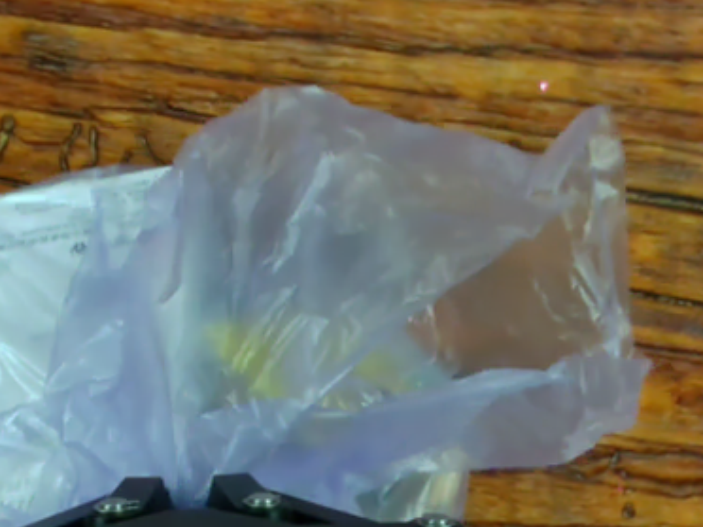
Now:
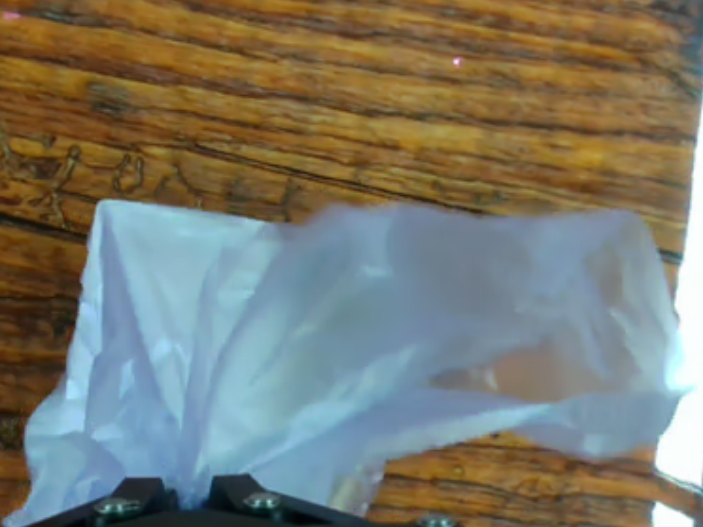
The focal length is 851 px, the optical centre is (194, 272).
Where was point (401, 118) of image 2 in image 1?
[456, 54]
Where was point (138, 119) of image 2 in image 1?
[92, 77]
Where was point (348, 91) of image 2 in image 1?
[378, 22]
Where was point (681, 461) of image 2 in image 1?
out of view
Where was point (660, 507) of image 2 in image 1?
out of view
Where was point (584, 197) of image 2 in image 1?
out of view
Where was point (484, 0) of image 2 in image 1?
out of view
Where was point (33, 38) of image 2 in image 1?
out of view
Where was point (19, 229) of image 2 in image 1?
out of view
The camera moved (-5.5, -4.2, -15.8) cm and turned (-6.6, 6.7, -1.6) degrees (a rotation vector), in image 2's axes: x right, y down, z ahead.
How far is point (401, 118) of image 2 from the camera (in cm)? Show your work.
Same point in image 1: (456, 54)
Lens distortion: small
With the camera's turn undone = (456, 54) rotated by (6.6, -6.7, 1.6) degrees = (365, -40)
Disparity in y = -40 − 118 = -158 px
Pixels from centre = -40 − 272 = -312 px
Depth = (focal length × move down − pixels from centre × move ahead) / disparity = (851 × (-4.2) − (-312) × (-15.8)) / (-158) = (-3574.2 − 4929.6) / (-158) = -8503.8 / (-158) = 53.8 cm
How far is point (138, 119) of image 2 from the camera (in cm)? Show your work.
Same point in image 1: (92, 77)
Lens distortion: small
With the camera's turn undone = (92, 77) rotated by (6.6, -6.7, 1.6) degrees = (-9, -39)
Disparity in y = -39 − 119 = -158 px
Pixels from centre = -39 − 272 = -311 px
Depth = (focal length × move down − pixels from centre × move ahead) / disparity = (851 × (-4.2) − (-311) × (-15.8)) / (-158) = (-3574.2 − 4913.8) / (-158) = -8488 / (-158) = 53.7 cm
